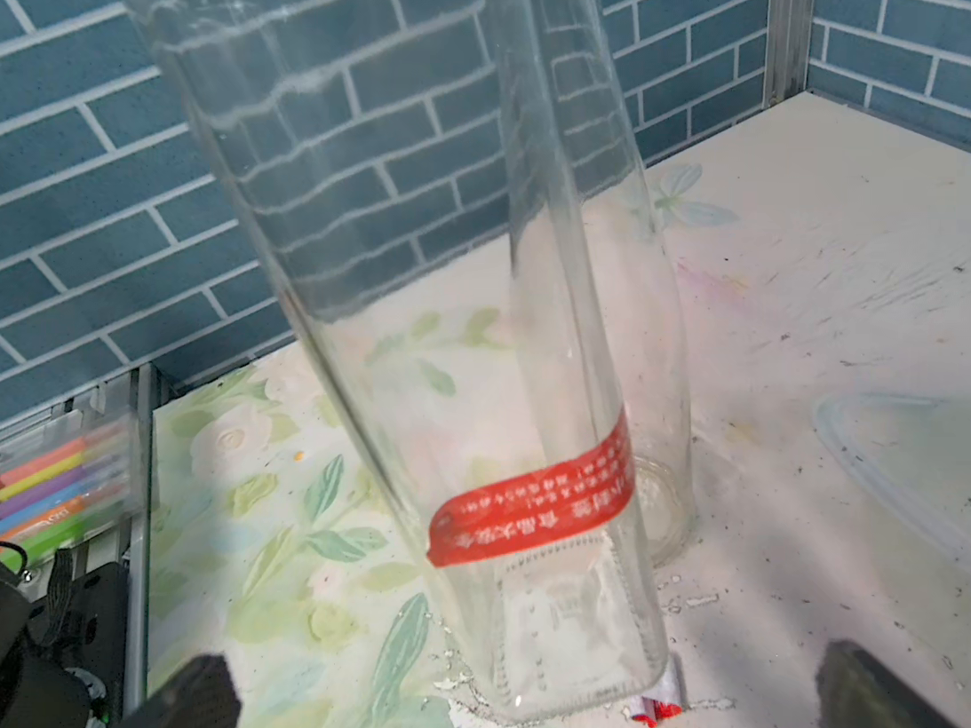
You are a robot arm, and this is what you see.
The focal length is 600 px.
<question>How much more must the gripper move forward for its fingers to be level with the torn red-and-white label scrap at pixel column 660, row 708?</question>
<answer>~11.7 centimeters</answer>
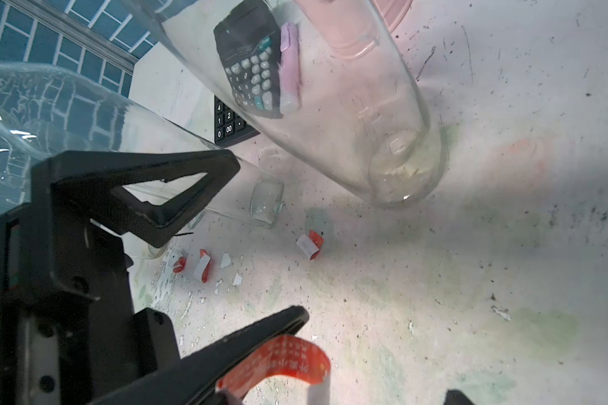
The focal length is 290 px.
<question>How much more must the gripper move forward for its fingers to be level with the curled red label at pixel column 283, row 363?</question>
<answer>~1.8 centimeters</answer>
